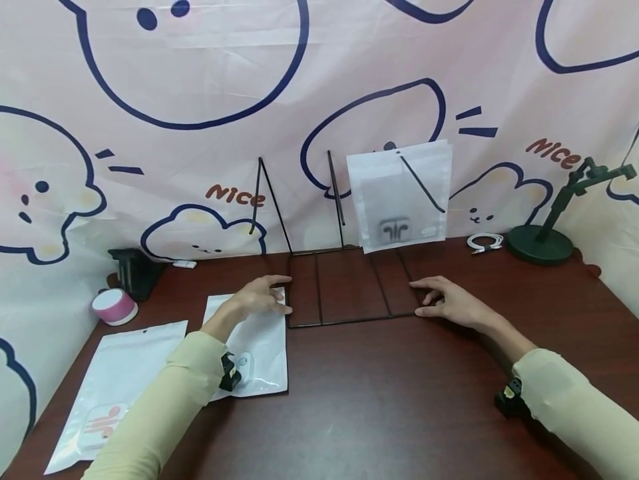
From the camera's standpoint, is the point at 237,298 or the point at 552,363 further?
the point at 237,298

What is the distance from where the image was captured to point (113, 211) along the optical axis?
59.4 centimetres

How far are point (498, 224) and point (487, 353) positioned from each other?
345 millimetres

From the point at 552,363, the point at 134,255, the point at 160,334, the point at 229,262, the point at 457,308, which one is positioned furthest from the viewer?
the point at 229,262

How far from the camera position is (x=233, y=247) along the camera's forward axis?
2.289ft

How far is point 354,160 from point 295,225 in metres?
0.22

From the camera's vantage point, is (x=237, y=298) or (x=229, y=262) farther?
(x=229, y=262)

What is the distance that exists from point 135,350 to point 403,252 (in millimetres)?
572

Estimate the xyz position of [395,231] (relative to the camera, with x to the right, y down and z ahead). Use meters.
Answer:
(0.149, -0.018, 0.614)

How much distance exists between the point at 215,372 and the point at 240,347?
0.13 m

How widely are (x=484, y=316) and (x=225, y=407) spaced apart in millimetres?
425

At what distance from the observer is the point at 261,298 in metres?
0.54

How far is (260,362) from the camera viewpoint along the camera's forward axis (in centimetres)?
52.9

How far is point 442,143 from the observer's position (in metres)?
0.51

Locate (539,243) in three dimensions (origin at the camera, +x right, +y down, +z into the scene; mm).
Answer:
(473, 9, 673)

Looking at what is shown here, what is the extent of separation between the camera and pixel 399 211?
58.6cm

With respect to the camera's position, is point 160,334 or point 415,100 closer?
point 415,100

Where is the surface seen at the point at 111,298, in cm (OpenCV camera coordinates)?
(-38.9, 12.2, 60.5)

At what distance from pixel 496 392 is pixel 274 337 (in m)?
0.36

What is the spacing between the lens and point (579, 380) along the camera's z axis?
14.43 inches

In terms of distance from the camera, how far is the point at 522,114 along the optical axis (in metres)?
0.53

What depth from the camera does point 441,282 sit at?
0.58 metres

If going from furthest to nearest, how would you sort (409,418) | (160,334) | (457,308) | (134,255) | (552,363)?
(134,255) > (160,334) > (457,308) > (409,418) > (552,363)
